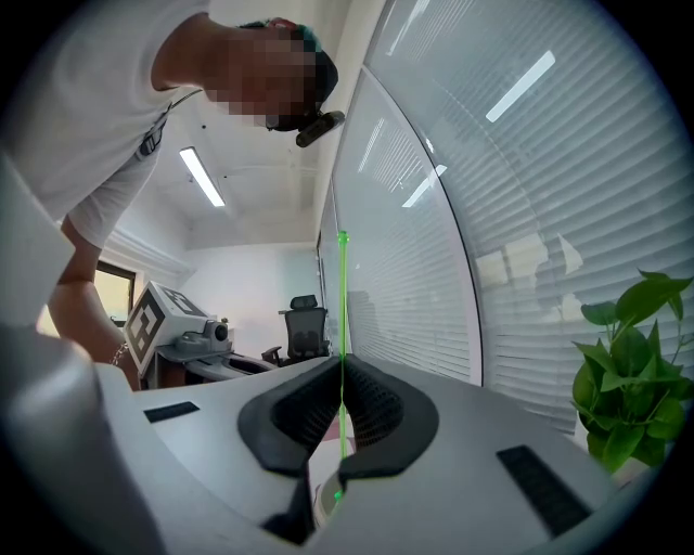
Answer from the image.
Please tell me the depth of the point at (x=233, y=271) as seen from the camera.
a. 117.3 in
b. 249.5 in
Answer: a
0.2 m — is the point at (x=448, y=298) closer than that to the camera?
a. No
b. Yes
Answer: a
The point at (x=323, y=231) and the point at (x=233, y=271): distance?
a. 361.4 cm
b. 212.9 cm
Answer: b
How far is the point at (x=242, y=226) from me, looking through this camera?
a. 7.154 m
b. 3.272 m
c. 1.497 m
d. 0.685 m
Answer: b
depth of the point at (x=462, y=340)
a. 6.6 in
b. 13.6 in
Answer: b
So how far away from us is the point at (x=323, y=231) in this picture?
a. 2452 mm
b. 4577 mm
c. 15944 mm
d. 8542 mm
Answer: a
